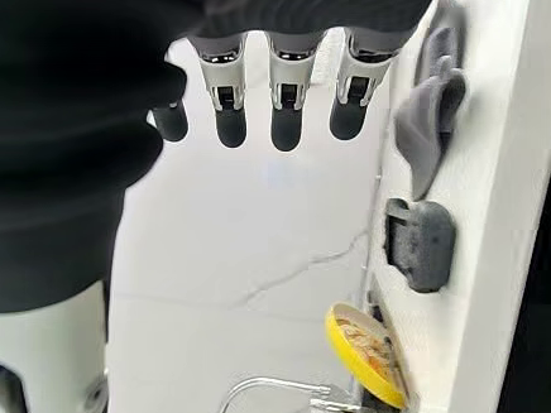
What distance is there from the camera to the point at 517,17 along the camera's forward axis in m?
0.30

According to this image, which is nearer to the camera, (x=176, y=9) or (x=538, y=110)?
(x=176, y=9)

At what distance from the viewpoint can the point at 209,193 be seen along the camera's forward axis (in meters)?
0.91

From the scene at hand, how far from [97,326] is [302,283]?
0.87 m

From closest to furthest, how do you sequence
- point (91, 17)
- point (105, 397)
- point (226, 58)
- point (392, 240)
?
point (91, 17)
point (105, 397)
point (226, 58)
point (392, 240)

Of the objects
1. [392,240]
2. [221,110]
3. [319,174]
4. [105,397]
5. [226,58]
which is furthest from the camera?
[319,174]

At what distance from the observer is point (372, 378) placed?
0.52 meters

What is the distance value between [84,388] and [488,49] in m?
0.39

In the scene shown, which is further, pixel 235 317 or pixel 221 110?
pixel 235 317

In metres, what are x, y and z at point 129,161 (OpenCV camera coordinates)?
(-0.024, -0.008, 0.064)

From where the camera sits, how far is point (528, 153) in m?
0.31

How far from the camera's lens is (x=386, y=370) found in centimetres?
52.4

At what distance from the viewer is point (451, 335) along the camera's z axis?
364 mm

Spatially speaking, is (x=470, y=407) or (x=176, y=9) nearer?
(x=176, y=9)

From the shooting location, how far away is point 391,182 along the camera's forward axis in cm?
70.4

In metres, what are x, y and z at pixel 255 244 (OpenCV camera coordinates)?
(-0.045, 0.087, 0.918)

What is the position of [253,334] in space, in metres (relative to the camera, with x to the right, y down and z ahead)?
(-0.053, 0.306, 0.967)

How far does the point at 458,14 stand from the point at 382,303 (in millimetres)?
427

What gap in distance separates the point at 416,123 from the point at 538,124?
11.5cm

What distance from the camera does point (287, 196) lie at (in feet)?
2.90

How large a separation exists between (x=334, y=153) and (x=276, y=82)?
2.331 feet

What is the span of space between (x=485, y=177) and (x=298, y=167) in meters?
0.56

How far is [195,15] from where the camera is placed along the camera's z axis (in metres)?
0.07
